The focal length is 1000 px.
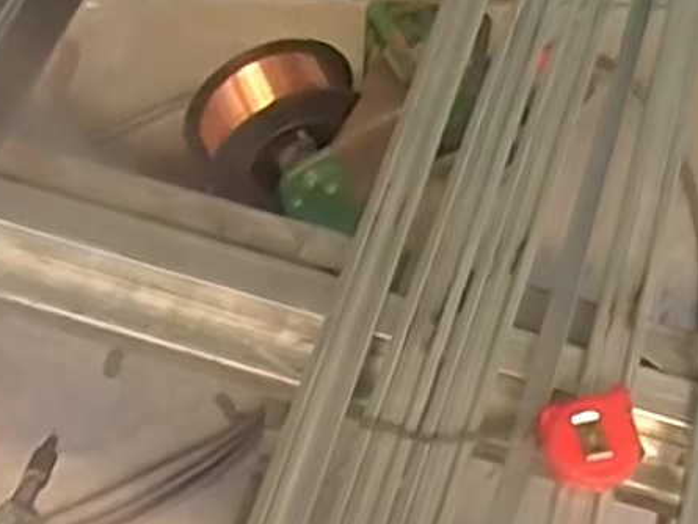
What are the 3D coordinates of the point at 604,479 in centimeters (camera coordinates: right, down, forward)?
(17.9, 15.2, 69.9)

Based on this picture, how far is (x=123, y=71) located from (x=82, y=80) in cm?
7.8

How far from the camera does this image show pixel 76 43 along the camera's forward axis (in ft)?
6.230

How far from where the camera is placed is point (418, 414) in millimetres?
761

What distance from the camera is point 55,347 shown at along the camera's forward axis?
160.8 centimetres

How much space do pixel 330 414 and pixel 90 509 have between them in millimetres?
856

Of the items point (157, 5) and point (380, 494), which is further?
point (157, 5)

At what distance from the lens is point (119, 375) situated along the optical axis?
1603 mm

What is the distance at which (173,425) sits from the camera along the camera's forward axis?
155.7 centimetres

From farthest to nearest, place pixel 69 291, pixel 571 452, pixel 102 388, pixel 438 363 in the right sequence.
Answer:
pixel 102 388
pixel 69 291
pixel 438 363
pixel 571 452

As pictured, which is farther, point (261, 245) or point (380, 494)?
point (261, 245)

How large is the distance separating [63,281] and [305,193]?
1.985 ft

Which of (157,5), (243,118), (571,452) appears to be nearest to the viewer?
(571,452)

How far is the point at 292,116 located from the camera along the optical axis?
142.4cm

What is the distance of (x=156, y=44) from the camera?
1940 millimetres

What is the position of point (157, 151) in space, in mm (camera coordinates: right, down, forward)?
(-304, -176, 1598)

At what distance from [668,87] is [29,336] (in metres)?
1.102

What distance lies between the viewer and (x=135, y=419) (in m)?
1.575

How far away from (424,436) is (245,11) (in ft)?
4.626

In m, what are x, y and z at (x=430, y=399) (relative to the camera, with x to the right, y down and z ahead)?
(0.063, 0.105, 0.766)

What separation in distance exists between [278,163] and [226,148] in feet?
0.252

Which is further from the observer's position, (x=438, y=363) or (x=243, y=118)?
(x=243, y=118)

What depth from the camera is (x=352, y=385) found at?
77.3cm
